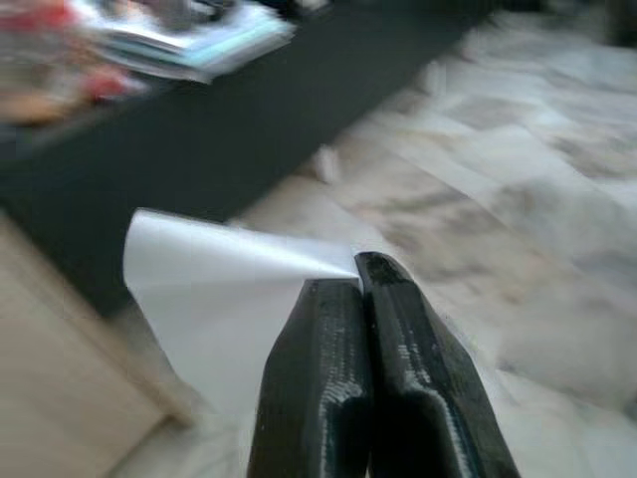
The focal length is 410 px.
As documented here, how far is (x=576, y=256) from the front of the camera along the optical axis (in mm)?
945

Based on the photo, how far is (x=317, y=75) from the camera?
2.918 ft

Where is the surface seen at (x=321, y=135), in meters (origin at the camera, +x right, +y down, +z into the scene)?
(0.004, -0.239, 0.979)

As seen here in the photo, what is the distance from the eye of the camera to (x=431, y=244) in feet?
3.36

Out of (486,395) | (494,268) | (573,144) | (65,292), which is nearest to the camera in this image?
(486,395)

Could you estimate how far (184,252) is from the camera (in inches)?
3.85

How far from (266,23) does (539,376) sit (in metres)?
0.86

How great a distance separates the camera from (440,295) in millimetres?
920

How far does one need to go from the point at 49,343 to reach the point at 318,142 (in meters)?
0.69

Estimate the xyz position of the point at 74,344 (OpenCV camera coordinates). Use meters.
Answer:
(-0.310, 0.138, 0.506)

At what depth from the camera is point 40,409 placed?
0.51 m

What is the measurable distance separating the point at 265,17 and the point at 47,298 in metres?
0.56

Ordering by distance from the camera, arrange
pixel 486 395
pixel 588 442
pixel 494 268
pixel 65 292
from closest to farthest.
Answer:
pixel 486 395 → pixel 65 292 → pixel 588 442 → pixel 494 268

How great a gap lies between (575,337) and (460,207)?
0.42 metres

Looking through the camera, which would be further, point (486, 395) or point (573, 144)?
point (573, 144)

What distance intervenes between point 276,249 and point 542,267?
3.280ft

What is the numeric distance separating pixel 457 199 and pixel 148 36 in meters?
0.84

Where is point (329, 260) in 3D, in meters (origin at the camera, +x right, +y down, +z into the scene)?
(0.002, 0.006, 0.088)

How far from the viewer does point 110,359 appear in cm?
56.0

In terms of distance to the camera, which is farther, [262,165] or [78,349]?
[262,165]

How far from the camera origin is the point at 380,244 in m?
1.05

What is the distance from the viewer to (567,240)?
0.98m

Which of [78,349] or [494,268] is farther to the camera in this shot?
[494,268]
